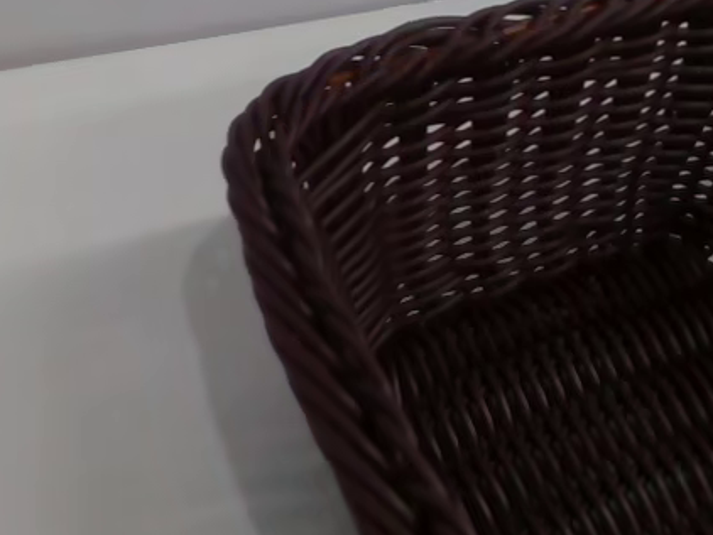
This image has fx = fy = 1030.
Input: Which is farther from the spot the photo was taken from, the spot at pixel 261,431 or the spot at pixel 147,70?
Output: The spot at pixel 147,70.
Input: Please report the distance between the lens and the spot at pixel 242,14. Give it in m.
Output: Roughly 0.478 metres.
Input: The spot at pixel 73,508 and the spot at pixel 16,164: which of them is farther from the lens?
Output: The spot at pixel 16,164.
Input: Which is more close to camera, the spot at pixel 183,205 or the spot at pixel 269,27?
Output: The spot at pixel 183,205.
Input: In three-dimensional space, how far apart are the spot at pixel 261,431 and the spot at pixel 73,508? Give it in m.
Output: Roughly 0.067 metres.
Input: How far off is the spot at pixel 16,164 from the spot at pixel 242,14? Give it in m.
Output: Roughly 0.127 metres.
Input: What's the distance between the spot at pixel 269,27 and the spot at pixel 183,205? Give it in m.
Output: Roughly 0.116 metres.
